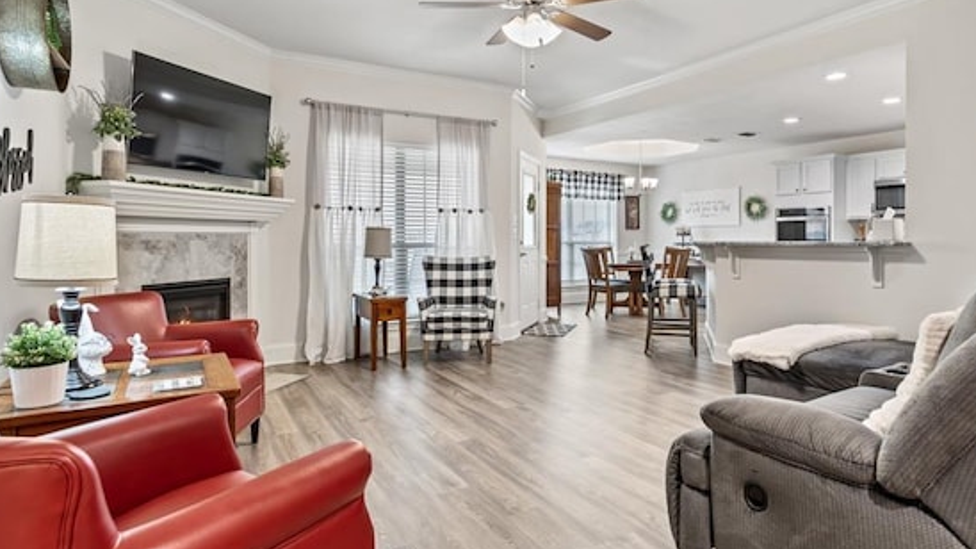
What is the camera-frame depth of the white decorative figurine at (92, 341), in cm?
195.5
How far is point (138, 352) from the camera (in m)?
2.186
